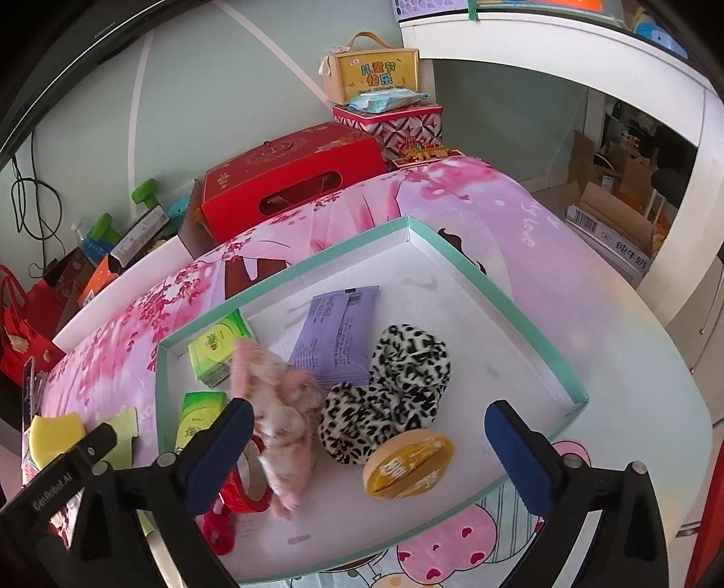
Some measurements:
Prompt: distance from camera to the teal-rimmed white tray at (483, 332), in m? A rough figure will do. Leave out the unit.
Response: 0.21

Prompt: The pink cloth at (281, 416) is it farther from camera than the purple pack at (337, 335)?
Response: No.

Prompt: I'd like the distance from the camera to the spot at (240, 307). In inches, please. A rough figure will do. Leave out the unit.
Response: 10

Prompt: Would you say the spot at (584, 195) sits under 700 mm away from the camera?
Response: Yes.

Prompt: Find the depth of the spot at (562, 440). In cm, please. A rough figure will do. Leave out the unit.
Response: 14

